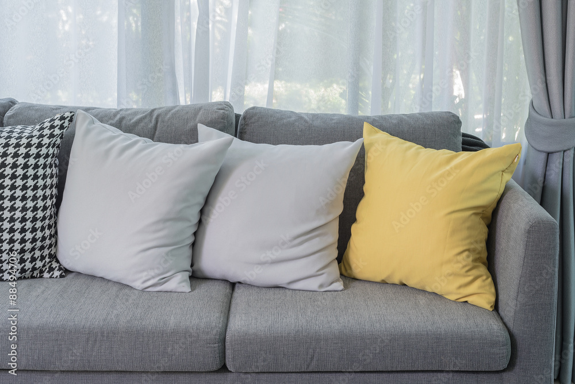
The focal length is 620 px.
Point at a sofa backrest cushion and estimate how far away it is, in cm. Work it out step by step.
Pixel: (348, 131)
Opposite edges: (237, 136), (460, 145)
Apparent size = √((460 - 237)² + (145 - 136)²) = 223 px
True size ≈ 75.4 cm
Distance = focal length · true size / apparent size = 620 · 75.4 / 223 = 209.6 cm
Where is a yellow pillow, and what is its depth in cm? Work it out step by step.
Pixel: (428, 216)
Opposite edges: (412, 285), (443, 150)
Apparent size = √((443 - 412)² + (285 - 150)²) = 139 px
True size ≈ 39.7 cm
Distance = focal length · true size / apparent size = 620 · 39.7 / 139 = 177.1 cm
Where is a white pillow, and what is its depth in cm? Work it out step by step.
Pixel: (134, 205)
Opposite edges: (117, 281), (148, 139)
Apparent size = √((148 - 117)² + (281 - 139)²) = 145 px
True size ≈ 42.6 cm
Distance = focal length · true size / apparent size = 620 · 42.6 / 145 = 182.2 cm
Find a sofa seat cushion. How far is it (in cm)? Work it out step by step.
Pixel: (361, 331)
Opposite edges: (227, 327), (508, 334)
Apparent size = √((508 - 227)² + (334 - 327)²) = 281 px
True size ≈ 74.0 cm
Distance = focal length · true size / apparent size = 620 · 74.0 / 281 = 163.3 cm
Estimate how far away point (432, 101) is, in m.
2.474
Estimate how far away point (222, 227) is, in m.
1.845
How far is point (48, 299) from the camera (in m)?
1.729
